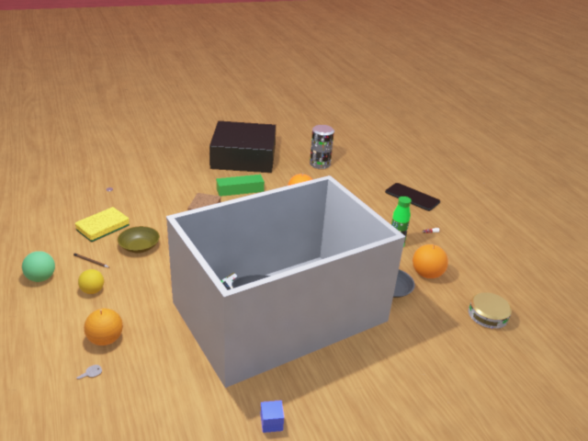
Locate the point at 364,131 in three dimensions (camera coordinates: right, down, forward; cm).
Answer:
(24.5, -30.9, 201.3)

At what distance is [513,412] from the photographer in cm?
104.6

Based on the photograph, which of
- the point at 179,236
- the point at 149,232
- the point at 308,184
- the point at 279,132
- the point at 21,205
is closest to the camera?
the point at 179,236

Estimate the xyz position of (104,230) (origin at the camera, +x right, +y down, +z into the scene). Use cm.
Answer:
(-46.1, 2.3, 140.3)

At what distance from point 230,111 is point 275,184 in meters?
0.534

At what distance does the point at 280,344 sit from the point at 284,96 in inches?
54.05

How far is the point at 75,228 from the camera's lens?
1436mm

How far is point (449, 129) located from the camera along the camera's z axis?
2077mm

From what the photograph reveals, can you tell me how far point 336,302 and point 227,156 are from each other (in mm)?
749

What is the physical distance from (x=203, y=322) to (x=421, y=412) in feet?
1.398

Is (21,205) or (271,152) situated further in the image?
(271,152)

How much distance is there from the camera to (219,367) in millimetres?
1053

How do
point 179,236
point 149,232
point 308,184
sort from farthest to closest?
1. point 149,232
2. point 308,184
3. point 179,236

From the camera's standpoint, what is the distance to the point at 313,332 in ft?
3.631

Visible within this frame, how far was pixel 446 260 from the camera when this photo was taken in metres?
1.321

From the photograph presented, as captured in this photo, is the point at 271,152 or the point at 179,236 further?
the point at 271,152

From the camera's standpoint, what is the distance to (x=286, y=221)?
1.272 m

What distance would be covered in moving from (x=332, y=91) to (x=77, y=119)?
3.190 feet

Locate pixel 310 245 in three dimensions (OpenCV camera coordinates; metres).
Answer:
(0.040, 0.059, 1.354)

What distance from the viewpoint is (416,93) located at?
2355 mm

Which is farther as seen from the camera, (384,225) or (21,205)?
(21,205)

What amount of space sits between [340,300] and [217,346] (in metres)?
0.247

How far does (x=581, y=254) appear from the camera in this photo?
1.471 meters
